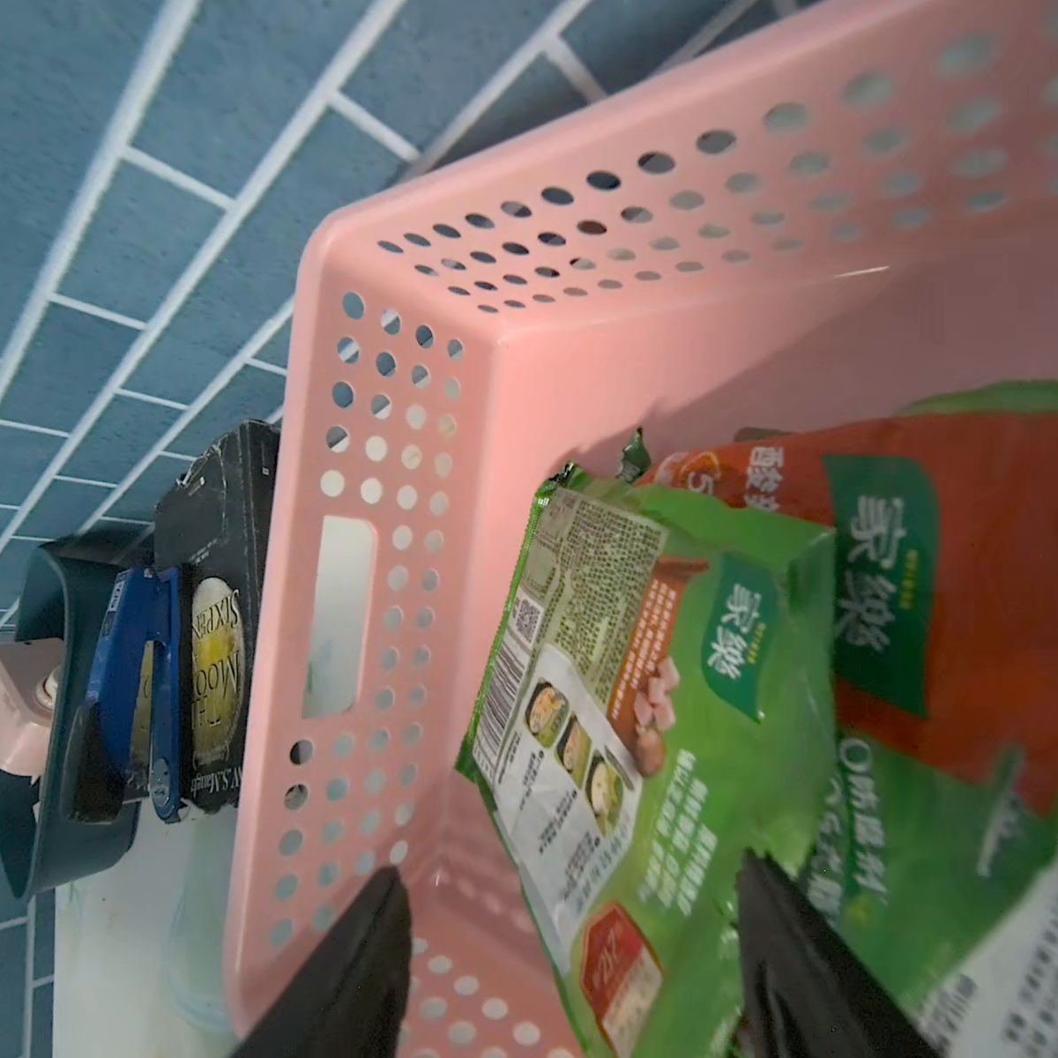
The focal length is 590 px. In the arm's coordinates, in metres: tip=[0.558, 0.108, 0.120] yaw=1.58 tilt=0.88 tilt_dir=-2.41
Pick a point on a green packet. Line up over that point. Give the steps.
Green packet: at (666, 733)
Spot straight below the gripper: (691, 824)
Offset right in the picture ≈ -0.008 m
Offset up in the picture ≈ 0.017 m
Picture right, in the arm's axes = (cos(yaw), sin(yaw)) = (cos(1.58), sin(1.58)) = (-0.009, 1.000)
Picture up, in the arm's axes = (-sin(yaw), cos(yaw)) = (-1.000, -0.009)
Move = offset right * picture right + offset up * picture up = -0.008 * (-0.009, 1.000) + 0.017 * (-1.000, -0.009) = (-0.017, -0.008) m
Goal = tip + move = (0.558, 0.108) + (-0.017, -0.008) = (0.541, 0.100) m
Distance to move = sqrt((-0.017)^2 + (-0.008)^2) = 0.019 m
Already lined up (within 0.02 m)? 0.019 < 0.02, so yes
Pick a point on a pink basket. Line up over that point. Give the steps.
Pink basket: at (530, 367)
Spot straight below the gripper: (691, 824)
Offset right in the picture ≈ -0.097 m
Offset up in the picture ≈ 0.145 m
Picture right, in the arm's axes = (cos(yaw), sin(yaw)) = (cos(1.58), sin(1.58)) = (-0.009, 1.000)
Picture up, in the arm's axes = (-sin(yaw), cos(yaw)) = (-1.000, -0.009)
Move = offset right * picture right + offset up * picture up = -0.097 * (-0.009, 1.000) + 0.145 * (-1.000, -0.009) = (-0.144, -0.098) m
Goal = tip + move = (0.558, 0.108) + (-0.144, -0.098) = (0.414, 0.010) m
Distance to move = sqrt((-0.144)^2 + (-0.098)^2) = 0.174 m
Already lined up (within 0.02 m)? 0.174 >= 0.02, so no
